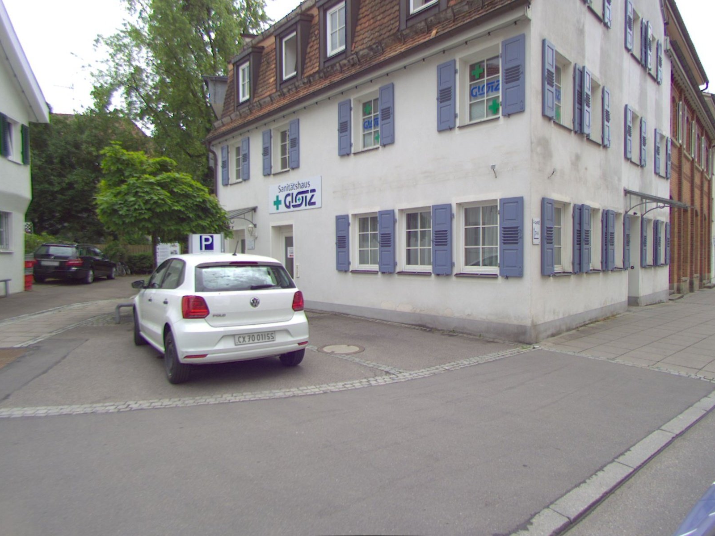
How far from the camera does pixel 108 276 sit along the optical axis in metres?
17.3

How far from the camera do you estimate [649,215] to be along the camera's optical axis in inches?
501

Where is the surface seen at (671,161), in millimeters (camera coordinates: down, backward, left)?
(-3290, -13884, -10074)

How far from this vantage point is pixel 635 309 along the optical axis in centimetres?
1095

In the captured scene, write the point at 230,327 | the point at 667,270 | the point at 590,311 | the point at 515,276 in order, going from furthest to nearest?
the point at 667,270 > the point at 590,311 > the point at 515,276 > the point at 230,327

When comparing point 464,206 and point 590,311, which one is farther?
point 590,311

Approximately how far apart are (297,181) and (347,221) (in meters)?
2.36

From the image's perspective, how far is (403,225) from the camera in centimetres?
967

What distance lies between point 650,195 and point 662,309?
3398mm

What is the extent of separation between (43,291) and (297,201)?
345 inches

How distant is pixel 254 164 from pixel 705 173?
2229 cm

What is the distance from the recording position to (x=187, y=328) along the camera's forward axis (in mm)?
4877

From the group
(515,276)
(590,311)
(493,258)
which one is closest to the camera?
(515,276)

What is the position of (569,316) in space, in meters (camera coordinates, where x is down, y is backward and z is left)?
(0.90, -8.53, -4.14)

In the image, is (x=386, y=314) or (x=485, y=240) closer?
(x=485, y=240)

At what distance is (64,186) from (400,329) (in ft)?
79.8

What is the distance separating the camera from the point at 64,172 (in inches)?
989

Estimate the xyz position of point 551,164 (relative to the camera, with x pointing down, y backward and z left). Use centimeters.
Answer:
(-180, -787, -350)

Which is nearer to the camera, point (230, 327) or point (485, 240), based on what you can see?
point (230, 327)

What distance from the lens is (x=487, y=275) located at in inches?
317

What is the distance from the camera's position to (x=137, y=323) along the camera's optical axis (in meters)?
7.01

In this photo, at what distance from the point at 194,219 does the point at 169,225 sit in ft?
1.74

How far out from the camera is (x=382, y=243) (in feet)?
32.2
